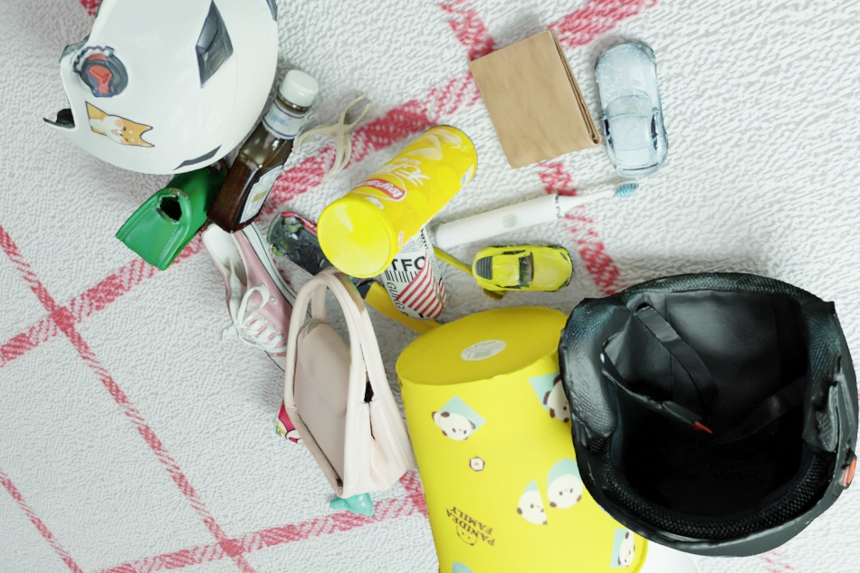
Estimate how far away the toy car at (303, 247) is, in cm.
94.6
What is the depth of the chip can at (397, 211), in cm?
76.9
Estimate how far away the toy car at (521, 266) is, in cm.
85.5
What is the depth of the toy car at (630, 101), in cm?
74.6
